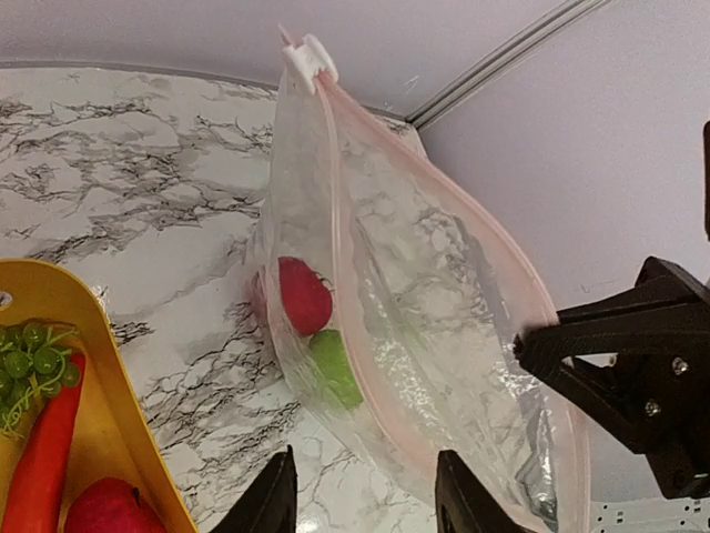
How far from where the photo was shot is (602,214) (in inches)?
20.83

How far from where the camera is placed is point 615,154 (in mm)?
499

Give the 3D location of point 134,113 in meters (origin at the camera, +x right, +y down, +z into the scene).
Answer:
(-0.257, -0.181, 0.345)

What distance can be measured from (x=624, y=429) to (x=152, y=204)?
404mm

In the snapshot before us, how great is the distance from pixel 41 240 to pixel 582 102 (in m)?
0.77

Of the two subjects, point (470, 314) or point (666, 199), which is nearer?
point (470, 314)

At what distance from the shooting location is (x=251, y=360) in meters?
0.35

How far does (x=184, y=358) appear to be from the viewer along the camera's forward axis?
0.30m

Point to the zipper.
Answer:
(335, 189)

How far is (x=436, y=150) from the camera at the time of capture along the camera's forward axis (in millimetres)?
751

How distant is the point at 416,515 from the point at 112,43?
0.69m

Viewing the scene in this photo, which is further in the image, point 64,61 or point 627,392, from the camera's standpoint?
point 64,61

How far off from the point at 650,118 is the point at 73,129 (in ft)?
2.58

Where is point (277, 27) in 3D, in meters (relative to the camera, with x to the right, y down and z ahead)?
(-0.113, -0.331, 0.421)

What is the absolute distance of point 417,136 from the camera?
0.73 meters

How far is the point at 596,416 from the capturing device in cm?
12.0

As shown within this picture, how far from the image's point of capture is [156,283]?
31.2cm

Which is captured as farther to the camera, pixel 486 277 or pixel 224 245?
pixel 224 245
